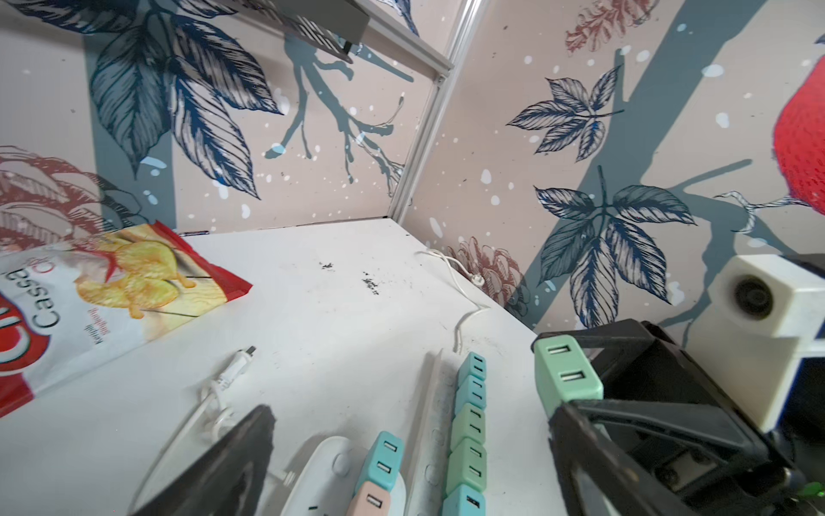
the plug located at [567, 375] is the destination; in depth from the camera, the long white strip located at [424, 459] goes closer
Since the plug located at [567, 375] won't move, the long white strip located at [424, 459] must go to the right in the image to meet it.
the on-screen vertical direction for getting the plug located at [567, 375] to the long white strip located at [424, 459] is down
